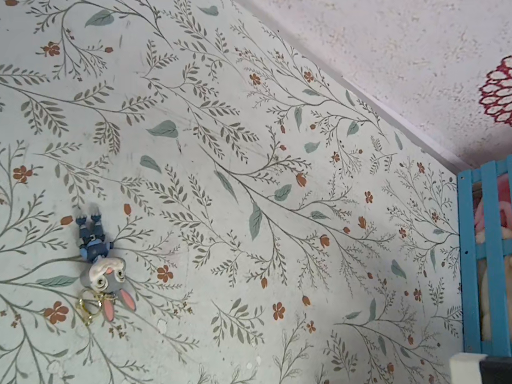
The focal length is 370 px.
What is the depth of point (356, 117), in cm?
53.8
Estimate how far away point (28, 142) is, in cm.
30.2
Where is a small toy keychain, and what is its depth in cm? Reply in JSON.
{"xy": [96, 247], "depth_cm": 29.1}
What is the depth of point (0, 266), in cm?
27.1
